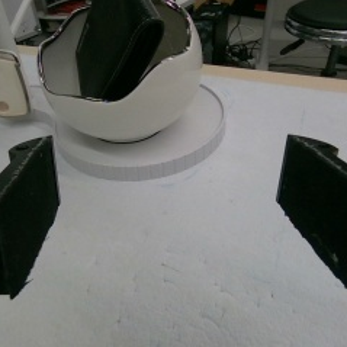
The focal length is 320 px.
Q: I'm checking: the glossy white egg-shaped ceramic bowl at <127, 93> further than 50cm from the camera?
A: no
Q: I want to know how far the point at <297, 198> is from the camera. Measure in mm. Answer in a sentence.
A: The point at <297, 198> appears at a camera distance of 107mm.
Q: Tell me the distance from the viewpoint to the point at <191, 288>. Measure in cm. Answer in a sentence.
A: The point at <191, 288> sits 18.1cm from the camera.
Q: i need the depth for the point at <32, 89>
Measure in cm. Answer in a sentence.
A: From the viewpoint of this photo, the point at <32, 89> is 35.4cm away.
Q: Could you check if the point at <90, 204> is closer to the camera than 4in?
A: no
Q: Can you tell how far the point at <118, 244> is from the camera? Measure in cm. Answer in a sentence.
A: The distance from the camera to the point at <118, 244> is 20.4cm.
